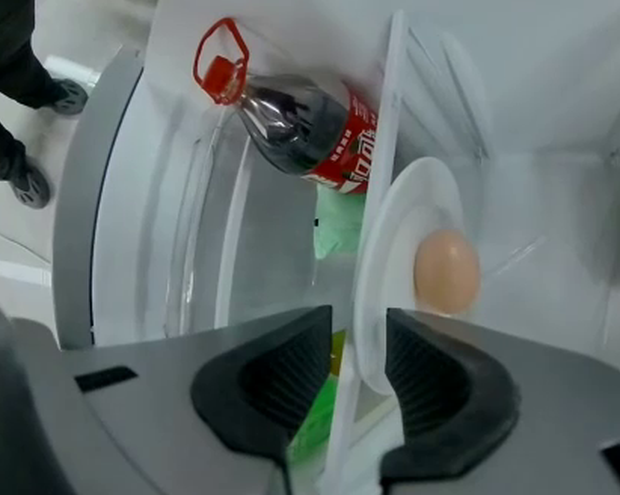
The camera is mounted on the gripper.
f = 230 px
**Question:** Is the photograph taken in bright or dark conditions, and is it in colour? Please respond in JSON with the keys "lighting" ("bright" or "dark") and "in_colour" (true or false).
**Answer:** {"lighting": "bright", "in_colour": true}

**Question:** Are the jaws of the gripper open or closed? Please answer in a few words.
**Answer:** Open

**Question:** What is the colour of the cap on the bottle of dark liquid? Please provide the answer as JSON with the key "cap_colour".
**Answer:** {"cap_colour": "red"}

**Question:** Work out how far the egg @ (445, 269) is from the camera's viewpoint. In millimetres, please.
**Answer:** Its depth is about 122 millimeters.

